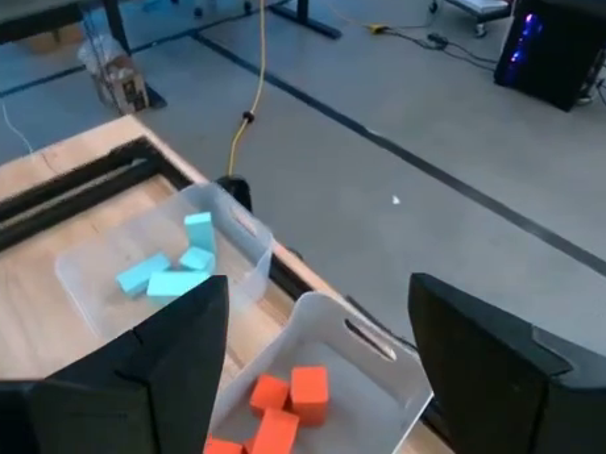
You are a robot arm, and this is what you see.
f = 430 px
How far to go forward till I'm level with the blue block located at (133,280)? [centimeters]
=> 34.6
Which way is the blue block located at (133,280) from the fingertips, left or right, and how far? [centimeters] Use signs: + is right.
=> -18.7
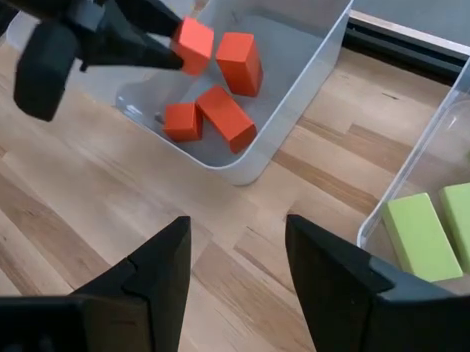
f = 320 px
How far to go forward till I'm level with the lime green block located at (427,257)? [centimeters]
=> 9.5
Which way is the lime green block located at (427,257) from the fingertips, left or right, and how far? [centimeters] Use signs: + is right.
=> +14.1
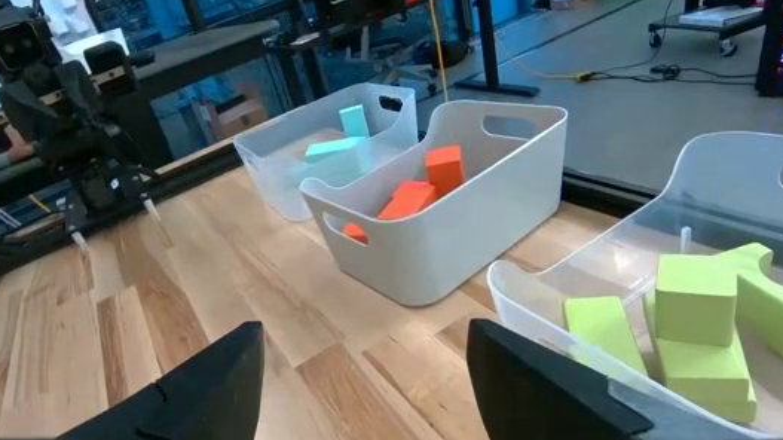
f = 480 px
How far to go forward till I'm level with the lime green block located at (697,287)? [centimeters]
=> 10.3
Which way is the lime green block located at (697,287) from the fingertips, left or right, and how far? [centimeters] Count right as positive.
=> +15.8
